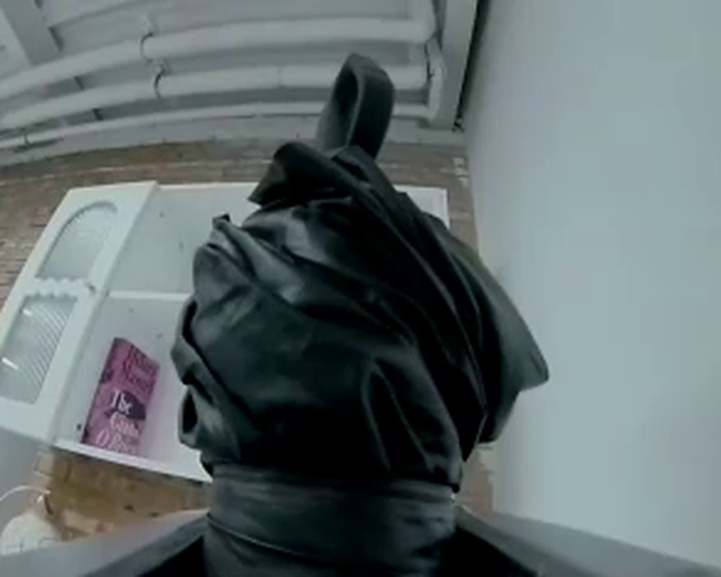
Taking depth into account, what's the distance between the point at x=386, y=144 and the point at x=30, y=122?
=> 163 cm
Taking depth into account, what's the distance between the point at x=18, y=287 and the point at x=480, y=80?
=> 153 cm
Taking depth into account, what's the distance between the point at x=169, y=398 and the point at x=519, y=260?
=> 90 cm
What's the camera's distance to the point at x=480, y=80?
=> 124 cm
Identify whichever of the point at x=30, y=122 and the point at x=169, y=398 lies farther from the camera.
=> the point at x=30, y=122
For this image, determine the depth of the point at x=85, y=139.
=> 151 cm
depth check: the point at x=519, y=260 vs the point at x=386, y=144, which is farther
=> the point at x=386, y=144
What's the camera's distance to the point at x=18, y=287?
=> 71 cm
